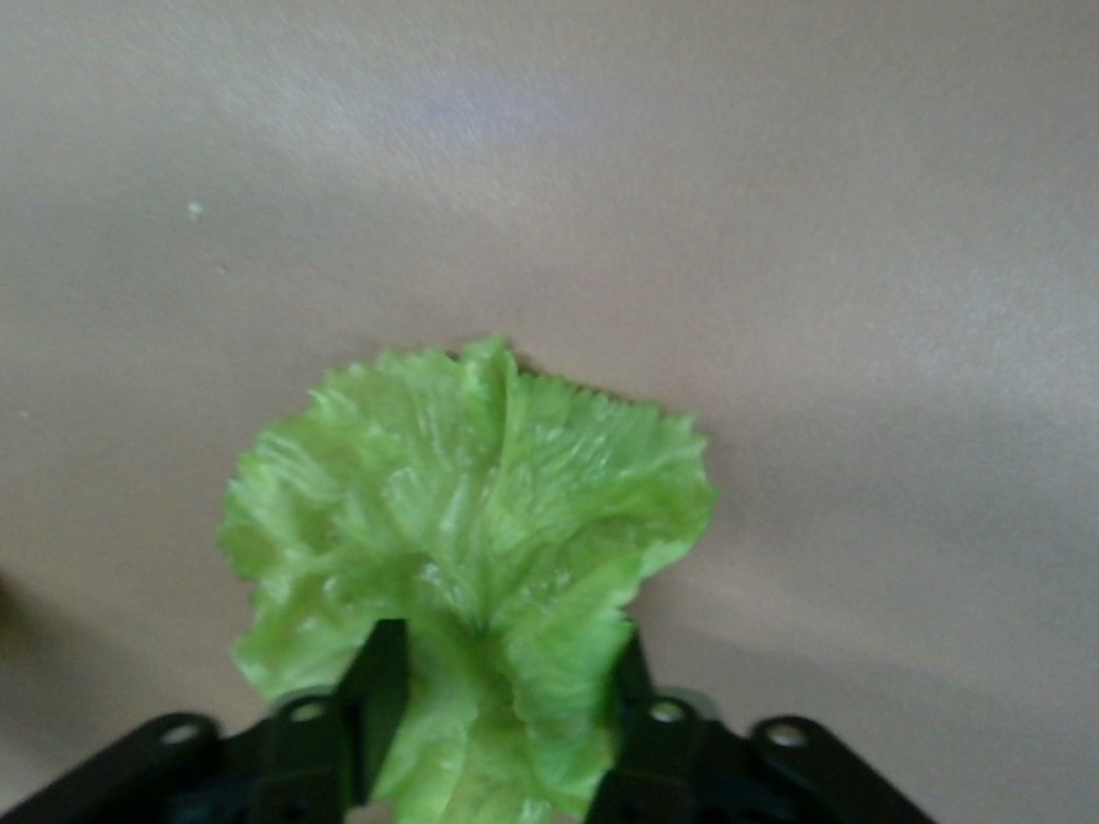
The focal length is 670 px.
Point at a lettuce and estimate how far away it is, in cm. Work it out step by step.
Pixel: (467, 496)
Edges: (229, 490), (618, 649)
Apparent span = √((618 − 229)² + (649 − 490)²) = 420 px
Physical span ≈ 9.1 cm
Distance from the camera = focal length × physical span ÷ apparent span = 670 × 9.1 ÷ 420 = 14.5 cm
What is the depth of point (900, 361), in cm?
14.8
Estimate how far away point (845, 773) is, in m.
0.10
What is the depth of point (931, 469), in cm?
15.2
